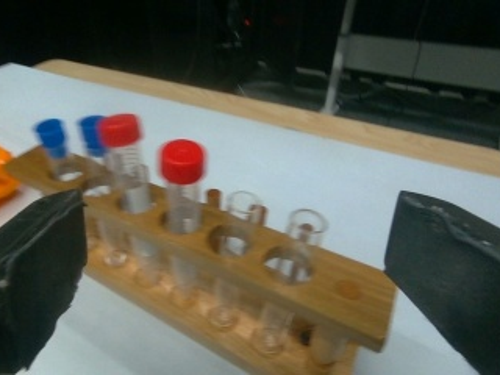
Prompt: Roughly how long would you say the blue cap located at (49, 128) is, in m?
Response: Probably 0.020 m.

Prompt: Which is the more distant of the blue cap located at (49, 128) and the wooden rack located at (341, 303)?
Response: Probably the blue cap.

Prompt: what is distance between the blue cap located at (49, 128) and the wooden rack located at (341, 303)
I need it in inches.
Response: Just about 6.8 in.

